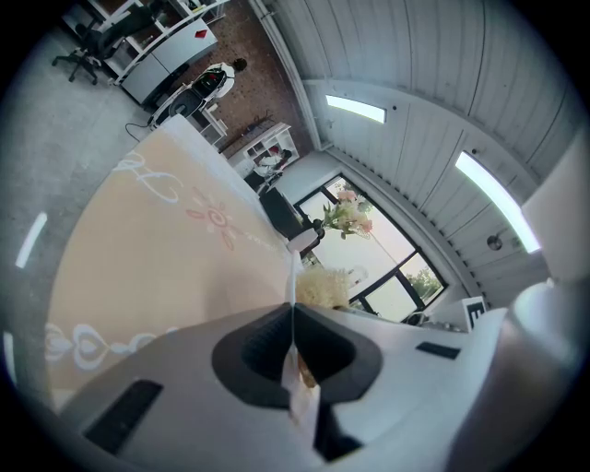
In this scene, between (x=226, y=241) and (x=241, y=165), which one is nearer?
(x=226, y=241)

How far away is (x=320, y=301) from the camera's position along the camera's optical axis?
0.110 meters

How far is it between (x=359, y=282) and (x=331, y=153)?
3.099m

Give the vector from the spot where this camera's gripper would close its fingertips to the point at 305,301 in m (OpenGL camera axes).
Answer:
(0.003, -0.004, 0.000)

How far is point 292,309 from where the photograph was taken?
0.098 metres

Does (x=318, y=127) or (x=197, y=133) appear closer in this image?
(x=197, y=133)

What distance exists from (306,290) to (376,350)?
0.073m

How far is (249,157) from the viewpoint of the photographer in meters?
2.766

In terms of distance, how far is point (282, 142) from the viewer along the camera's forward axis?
2890 millimetres

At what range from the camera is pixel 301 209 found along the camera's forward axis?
3408mm

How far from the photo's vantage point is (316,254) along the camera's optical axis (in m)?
2.705

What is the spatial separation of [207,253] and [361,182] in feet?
10.749

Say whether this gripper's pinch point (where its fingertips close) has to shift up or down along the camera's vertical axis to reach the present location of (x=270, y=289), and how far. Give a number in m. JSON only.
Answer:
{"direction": "down", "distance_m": 0.035}

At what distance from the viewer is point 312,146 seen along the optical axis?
346.7cm

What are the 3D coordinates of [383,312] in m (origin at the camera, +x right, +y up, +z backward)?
(1.529, -1.342, -1.938)

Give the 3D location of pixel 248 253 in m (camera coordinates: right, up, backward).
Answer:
(-0.074, -0.033, -0.223)

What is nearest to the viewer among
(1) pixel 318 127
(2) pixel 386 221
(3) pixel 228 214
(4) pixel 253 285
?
(4) pixel 253 285

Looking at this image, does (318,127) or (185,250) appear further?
(318,127)

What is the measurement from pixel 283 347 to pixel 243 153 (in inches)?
128.34

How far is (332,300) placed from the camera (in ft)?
0.373

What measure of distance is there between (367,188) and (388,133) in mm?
1214

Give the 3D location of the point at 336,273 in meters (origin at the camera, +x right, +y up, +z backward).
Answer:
(0.043, -0.038, -0.129)

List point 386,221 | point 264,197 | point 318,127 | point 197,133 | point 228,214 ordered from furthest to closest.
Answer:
point 318,127 → point 386,221 → point 264,197 → point 197,133 → point 228,214

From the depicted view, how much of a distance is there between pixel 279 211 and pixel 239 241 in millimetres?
364

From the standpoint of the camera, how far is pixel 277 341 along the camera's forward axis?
3.13 inches

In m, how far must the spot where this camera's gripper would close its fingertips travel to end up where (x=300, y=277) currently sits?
0.019

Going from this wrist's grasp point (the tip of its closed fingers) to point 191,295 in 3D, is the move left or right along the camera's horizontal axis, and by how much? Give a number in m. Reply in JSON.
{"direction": "left", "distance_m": 0.087}
